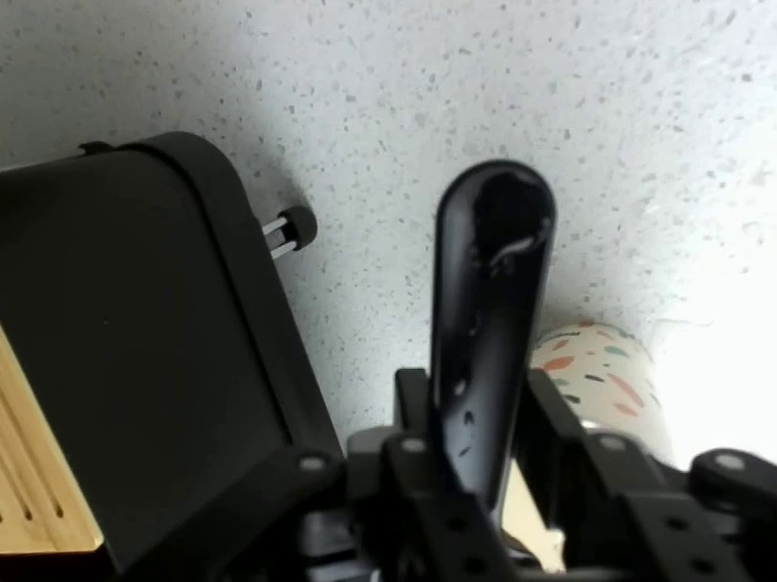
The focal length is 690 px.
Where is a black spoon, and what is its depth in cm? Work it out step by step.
Location: (495, 255)
Opposite edges: (433, 327), (528, 346)
Size in pixels = √((528 - 433)² + (346 - 327)²) = 97 px
True size ≈ 1.9 cm
Depth = focal length · true size / size in pixels = 690 · 1.9 / 97 = 13.5 cm
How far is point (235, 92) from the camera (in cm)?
33.2
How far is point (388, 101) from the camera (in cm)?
30.6
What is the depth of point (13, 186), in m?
0.204
